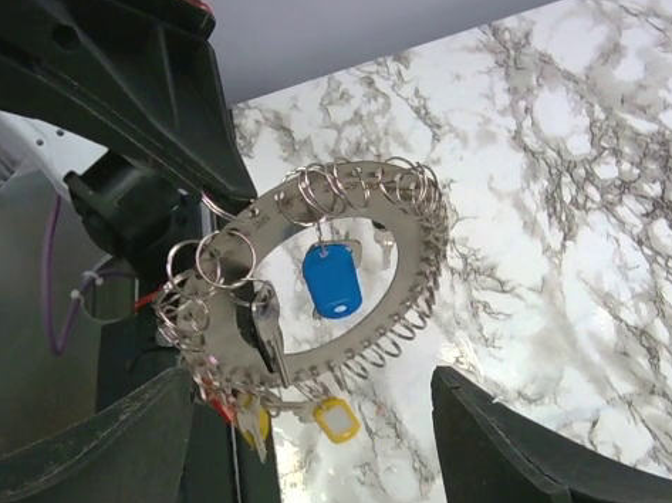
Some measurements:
**Question:** where is the blue tag at pixel x=330, y=270 relative to the silver key at pixel x=266, y=309 in camera left/right, up/down, forward/back terms?
(1) right: 2.7 cm, then up: 1.7 cm, then forward: 1.1 cm
(2) left: 2.7 cm, then up: 1.7 cm, then forward: 1.1 cm
**Answer:** (1) right: 2.7 cm, then up: 1.7 cm, then forward: 1.1 cm

**Question:** Would you say the blue tag is narrower than 5 cm?
(1) No
(2) Yes
**Answer:** (2) Yes

